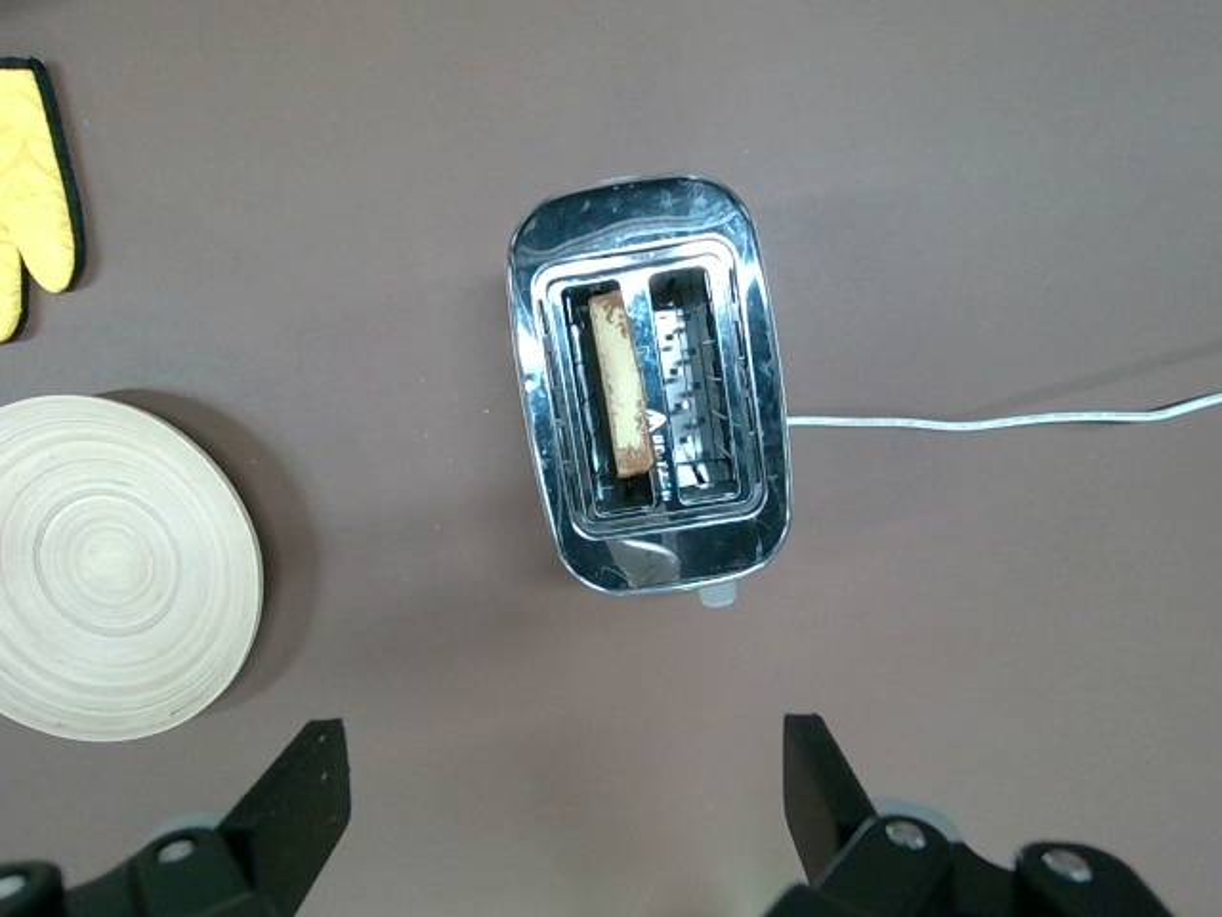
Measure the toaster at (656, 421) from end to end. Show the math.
Actual size ≈ 24.6 cm
Opposite edges: (619, 179), (683, 589)
Size in pixels = √((683 - 619)² + (589 - 179)²) = 415 px
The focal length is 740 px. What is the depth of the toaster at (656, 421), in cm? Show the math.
Distance = focal length · actual size / size in pixels = 740 · 24.6 / 415 = 43.9 cm
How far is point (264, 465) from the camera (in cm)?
64.1
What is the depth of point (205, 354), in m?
0.628
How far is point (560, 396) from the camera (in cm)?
44.1
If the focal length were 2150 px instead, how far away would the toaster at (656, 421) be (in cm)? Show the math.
Distance = focal length · actual size / size in pixels = 2150 · 24.6 / 415 = 127.4 cm
